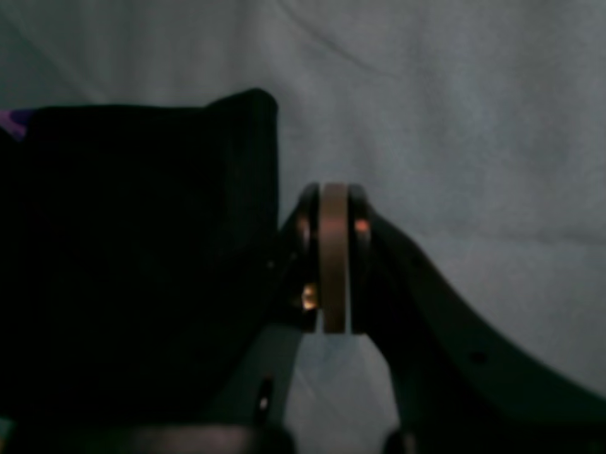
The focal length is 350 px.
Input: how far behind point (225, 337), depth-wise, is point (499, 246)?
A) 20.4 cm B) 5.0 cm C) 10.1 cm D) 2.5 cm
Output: C
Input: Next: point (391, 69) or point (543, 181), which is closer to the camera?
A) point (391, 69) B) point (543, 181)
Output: B
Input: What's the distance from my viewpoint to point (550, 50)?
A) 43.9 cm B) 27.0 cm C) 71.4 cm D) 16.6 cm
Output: D
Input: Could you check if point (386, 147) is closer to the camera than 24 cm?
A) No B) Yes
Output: B
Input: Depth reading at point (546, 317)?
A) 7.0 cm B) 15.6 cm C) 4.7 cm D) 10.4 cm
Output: B
